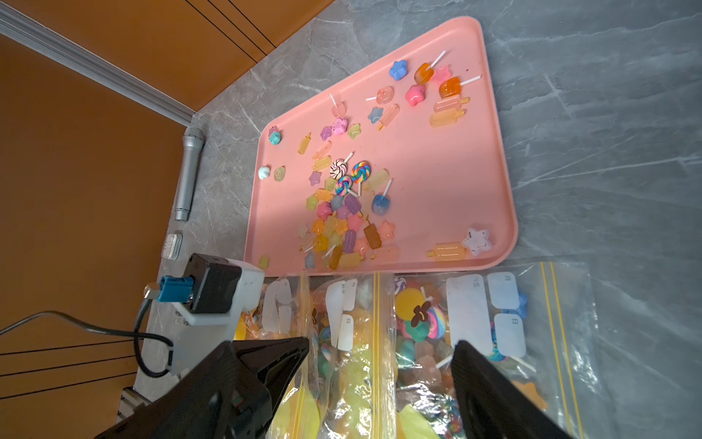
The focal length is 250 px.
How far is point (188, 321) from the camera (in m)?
0.172
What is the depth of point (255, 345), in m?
0.214
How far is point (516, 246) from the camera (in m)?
0.209
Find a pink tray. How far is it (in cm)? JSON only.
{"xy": [449, 194], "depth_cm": 24.9}
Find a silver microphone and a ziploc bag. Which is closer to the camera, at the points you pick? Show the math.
Silver microphone: at (193, 138), depth ≈ 63.0 cm
Ziploc bag: at (352, 311), depth ≈ 22.4 cm
Compare the depths: 22.4 < 63.0
Closer: ziploc bag
